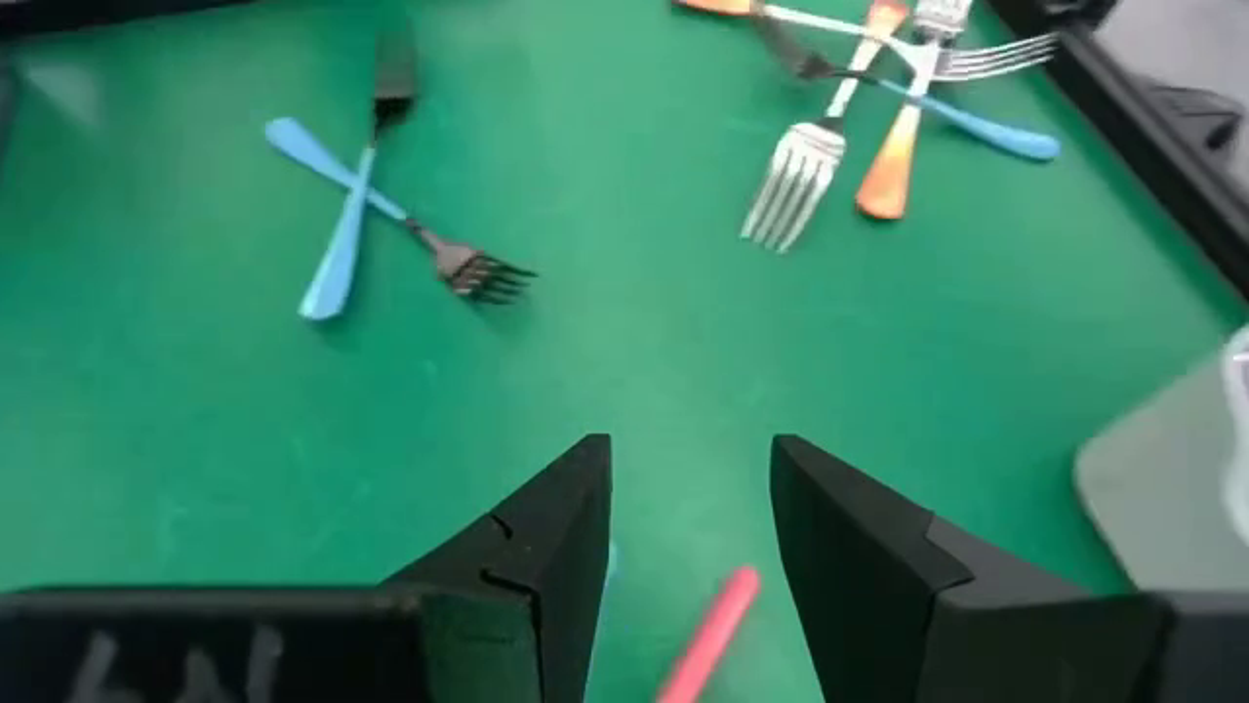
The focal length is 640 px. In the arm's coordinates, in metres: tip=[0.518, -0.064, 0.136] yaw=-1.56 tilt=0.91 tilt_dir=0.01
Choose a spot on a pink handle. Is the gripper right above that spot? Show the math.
Pink handle: pixel (734, 598)
Going straight down, the gripper lands at: (661, 603)
Gap right in the image ≈ 0.024 m
Gap up in the image ≈ 0.000 m
Image right, in the arm's axes = (cos(yaw), sin(yaw)) = (cos(-1.56), sin(-1.56)) = (0.011, -1.000)
Image up, in the arm's axes = (-sin(yaw), cos(yaw)) = (1.000, 0.011)
Move = gap right × image right + gap up × image up = 0.024 × (0.011, -1.000) + 0.000 × (1.000, 0.011) = (0.000, -0.024) m
New position = tip + move = (0.518, -0.064) + (0.000, -0.024) = (0.518, -0.088) m
Length of the move = √(0.000² + (-0.024)²) = 0.024 m
Lined up (within 0.02 m)? 0.024 ≥ 0.02, so no
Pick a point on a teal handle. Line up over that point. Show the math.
Teal handle: pixel (1029, 145)
Going straight down, the gripper lands at: (661, 603)
Gap right in the image ≈ 0.194 m
Gap up in the image ≈ 0.221 m
Image right, in the arm's axes = (cos(yaw), sin(yaw)) = (cos(-1.56), sin(-1.56)) = (0.011, -1.000)
Image up, in the arm's axes = (-sin(yaw), cos(yaw)) = (1.000, 0.011)
Move = gap right × image right + gap up × image up = 0.194 × (0.011, -1.000) + 0.221 × (1.000, 0.011) = (0.223, -0.192) m
New position = tip + move = (0.518, -0.064) + (0.223, -0.192) = (0.741, -0.256) m
Length of the move = √(0.223² + (-0.192)²) = 0.294 m
Lined up already (within 0.02 m)? 0.294 ≥ 0.02, so no
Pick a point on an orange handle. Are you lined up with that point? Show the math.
Orange handle: pixel (886, 184)
Going straight down, the gripper lands at: (661, 603)
Gap right in the image ≈ 0.113 m
Gap up in the image ≈ 0.190 m
Image right, in the arm's axes = (cos(yaw), sin(yaw)) = (cos(-1.56), sin(-1.56)) = (0.011, -1.000)
Image up, in the arm's axes = (-sin(yaw), cos(yaw)) = (1.000, 0.011)
Move = gap right × image right + gap up × image up = 0.113 × (0.011, -1.000) + 0.190 × (1.000, 0.011) = (0.191, -0.111) m
New position = tip + move = (0.518, -0.064) + (0.191, -0.111) = (0.709, -0.175) m
Length of the move = √(0.191² + (-0.111)²) = 0.221 m
Lined up (within 0.02 m)? 0.221 ≥ 0.02, so no
